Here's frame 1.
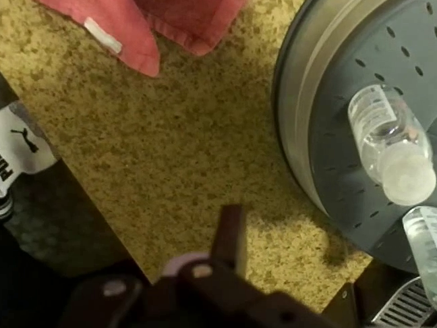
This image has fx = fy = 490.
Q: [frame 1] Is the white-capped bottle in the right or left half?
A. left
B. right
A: B. right
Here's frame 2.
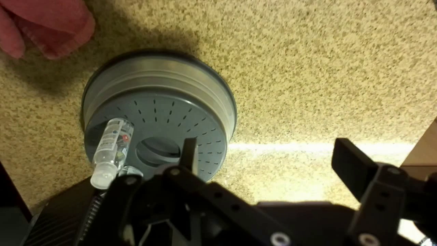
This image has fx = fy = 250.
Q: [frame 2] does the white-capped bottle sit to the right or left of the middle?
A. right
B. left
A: B. left
